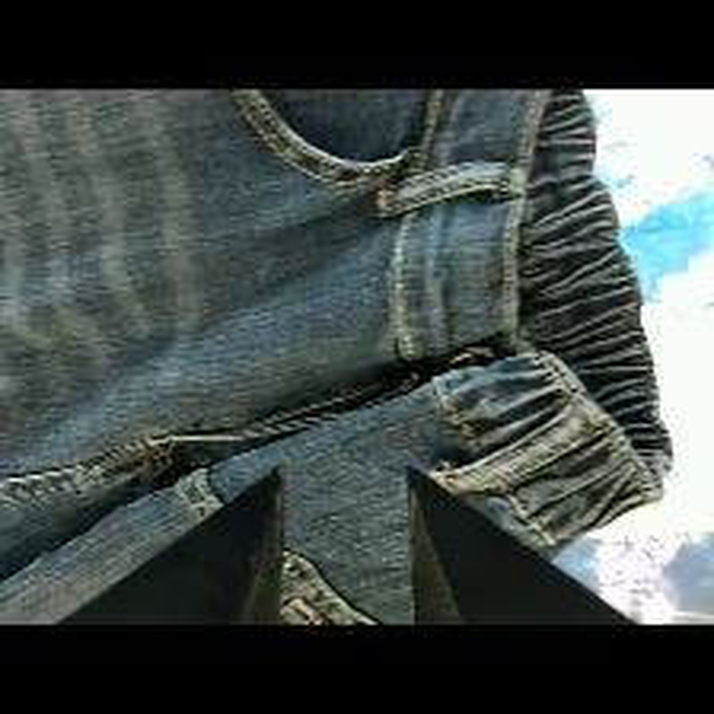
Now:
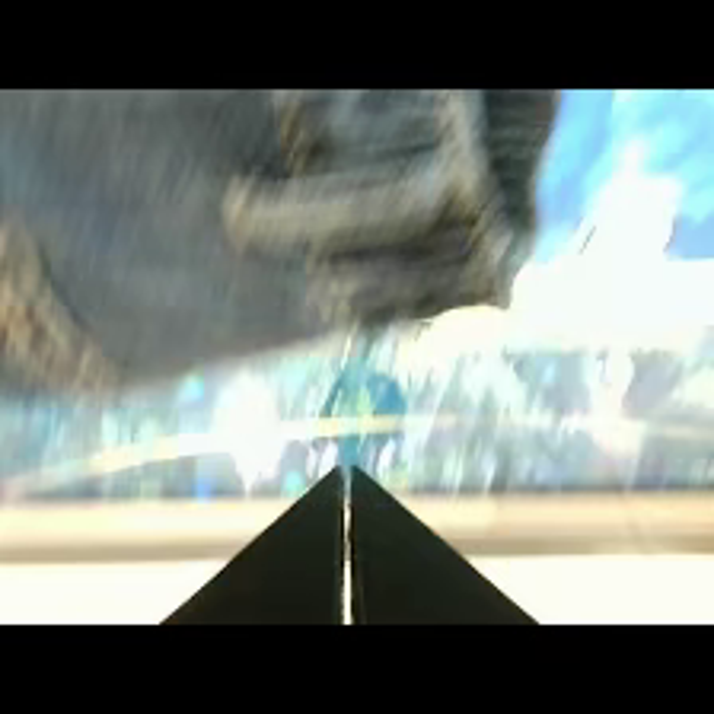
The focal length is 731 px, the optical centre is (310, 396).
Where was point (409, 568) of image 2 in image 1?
on the gripper
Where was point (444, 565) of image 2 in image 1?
on the gripper
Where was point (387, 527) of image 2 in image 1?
on the gripper
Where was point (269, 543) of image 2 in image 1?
on the gripper
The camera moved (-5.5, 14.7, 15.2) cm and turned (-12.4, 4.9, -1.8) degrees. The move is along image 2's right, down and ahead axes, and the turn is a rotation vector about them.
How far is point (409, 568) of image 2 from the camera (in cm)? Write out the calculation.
Match in image 1: it moves with the camera, so can't triangulate
Depth ~ 11.5 cm
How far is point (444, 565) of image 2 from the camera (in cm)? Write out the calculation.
Match in image 1: it moves with the camera, so can't triangulate
Depth ~ 11.7 cm
